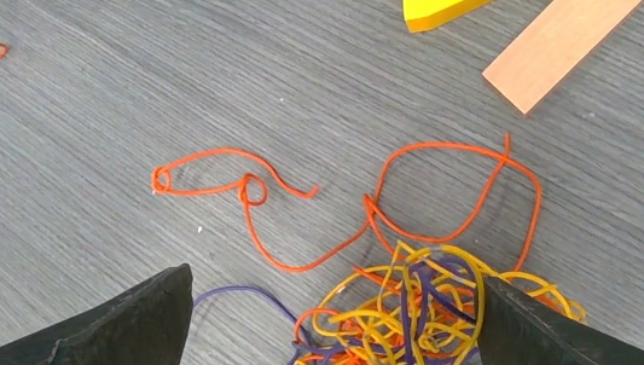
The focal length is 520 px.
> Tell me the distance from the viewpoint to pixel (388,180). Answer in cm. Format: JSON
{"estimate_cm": 24.2}
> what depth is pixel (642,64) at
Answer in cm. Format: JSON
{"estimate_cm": 21.2}
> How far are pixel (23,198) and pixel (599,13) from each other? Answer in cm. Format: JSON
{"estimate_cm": 31.4}
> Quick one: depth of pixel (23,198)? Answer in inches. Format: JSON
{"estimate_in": 12.3}
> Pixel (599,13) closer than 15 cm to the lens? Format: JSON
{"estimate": false}
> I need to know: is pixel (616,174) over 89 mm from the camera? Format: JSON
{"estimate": true}
